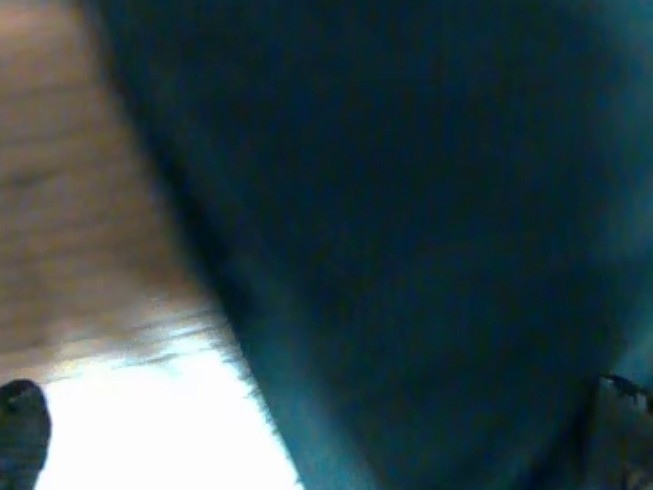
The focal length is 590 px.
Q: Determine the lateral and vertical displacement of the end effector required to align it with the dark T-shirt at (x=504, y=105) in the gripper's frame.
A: Move 1.6 inches right and 1.5 inches up.
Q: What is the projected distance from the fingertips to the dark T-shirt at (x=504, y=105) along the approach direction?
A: 1.8 inches in the pointing direction.
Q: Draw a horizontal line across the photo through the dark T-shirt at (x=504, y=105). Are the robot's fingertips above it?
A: No.
